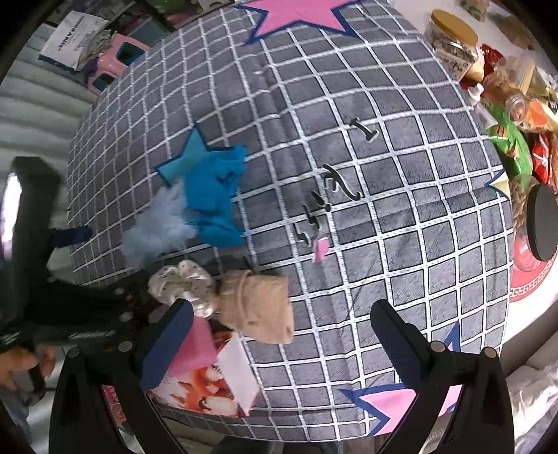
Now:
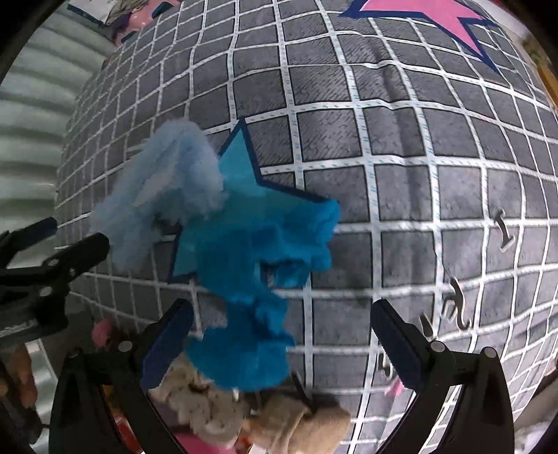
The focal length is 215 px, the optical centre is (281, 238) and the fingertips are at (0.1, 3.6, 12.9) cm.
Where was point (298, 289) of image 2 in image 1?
[234, 197]
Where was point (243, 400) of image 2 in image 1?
[213, 284]
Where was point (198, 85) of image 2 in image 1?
[168, 109]
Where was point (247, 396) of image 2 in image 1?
[215, 281]
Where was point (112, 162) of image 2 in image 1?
[120, 167]
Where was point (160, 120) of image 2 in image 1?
[150, 134]
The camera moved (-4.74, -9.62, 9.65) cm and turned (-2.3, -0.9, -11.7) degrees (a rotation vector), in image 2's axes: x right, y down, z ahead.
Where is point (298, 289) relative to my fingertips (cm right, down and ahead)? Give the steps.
In image 1: (234, 197)
Lens distortion: small
Without the rotation = (234, 197) rotated by (2.3, 0.9, 11.7) degrees = (247, 180)
Shift in y = 180 - 289 = -109 px
Pixels from centre = 180 - 238 = -58 px
Depth = (focal length · move down - pixels from centre · move ahead) / shift = (215 · (-9.62) - (-58) · 9.65) / (-109) = (-2068.3 - (-559.7)) / (-109) = -1508.6 / (-109) = 13.8 cm
Right of the camera = (x - centre x) · depth / focal length = (298 - 281) · 13.8 / 215 = 1.1 cm
Down from the camera = (y - centre y) · depth / focal length = (289 - 238) · 13.8 / 215 = 3.3 cm
From the fingertips = (right, down, depth) - fingertips = (1.1, 3.3, 13.8) - (0.1, 3.6, 12.9) = (1.0, -0.3, 0.9) cm
Between the fingers? maybe
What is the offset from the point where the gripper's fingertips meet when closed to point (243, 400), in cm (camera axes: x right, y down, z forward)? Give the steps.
In image 1: (213, 284)
Lens distortion: too large to triangulate
Depth ≈ 13.6 cm
Right of the camera ≈ -3.0 cm
Down from the camera ≈ 13.1 cm
From the fingertips = (right, down, depth) - fingertips = (-3.0, 13.1, 13.6) - (0.1, 3.6, 12.9) = (-3.1, 9.5, 0.7) cm
Between the fingers? no
